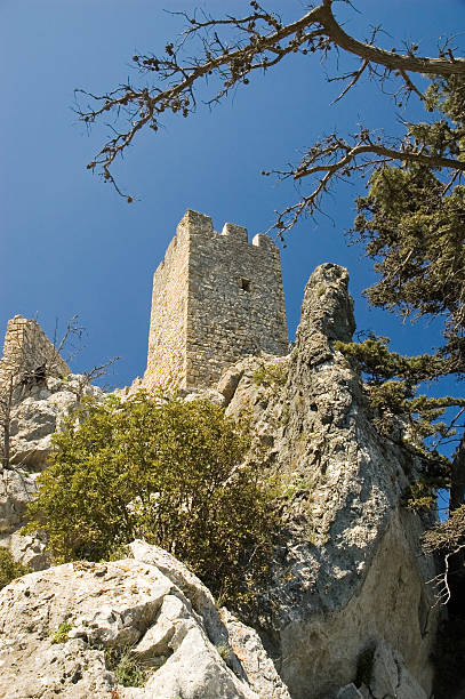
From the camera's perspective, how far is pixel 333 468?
9.18m

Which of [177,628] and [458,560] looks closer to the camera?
[177,628]

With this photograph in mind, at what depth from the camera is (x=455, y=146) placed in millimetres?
9539

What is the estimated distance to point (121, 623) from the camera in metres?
4.79

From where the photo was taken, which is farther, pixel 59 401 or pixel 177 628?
pixel 59 401

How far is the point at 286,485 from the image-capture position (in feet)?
30.7

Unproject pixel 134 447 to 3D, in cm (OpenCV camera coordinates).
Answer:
(-139, 138, 828)

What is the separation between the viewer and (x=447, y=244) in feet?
28.8

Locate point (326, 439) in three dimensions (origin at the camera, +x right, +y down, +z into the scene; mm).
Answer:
(1532, 1467, 9586)

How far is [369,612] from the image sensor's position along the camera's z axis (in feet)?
27.8

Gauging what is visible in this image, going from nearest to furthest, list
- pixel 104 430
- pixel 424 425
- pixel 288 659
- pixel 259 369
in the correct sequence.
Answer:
pixel 288 659 < pixel 104 430 < pixel 424 425 < pixel 259 369

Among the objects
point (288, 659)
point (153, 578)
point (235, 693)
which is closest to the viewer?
point (235, 693)

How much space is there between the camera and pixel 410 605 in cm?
980

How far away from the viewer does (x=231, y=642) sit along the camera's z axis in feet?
21.1

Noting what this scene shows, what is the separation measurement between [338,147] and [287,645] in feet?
21.0

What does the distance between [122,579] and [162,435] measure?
3.18 m

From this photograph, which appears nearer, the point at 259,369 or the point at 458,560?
the point at 458,560

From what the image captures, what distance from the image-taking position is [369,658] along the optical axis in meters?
8.17

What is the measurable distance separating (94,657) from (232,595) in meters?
3.27

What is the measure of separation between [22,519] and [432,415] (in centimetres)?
819

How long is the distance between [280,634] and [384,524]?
238 cm

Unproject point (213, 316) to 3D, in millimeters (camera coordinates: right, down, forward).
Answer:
(-633, -1061, 19094)

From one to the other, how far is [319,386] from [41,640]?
22.1 feet
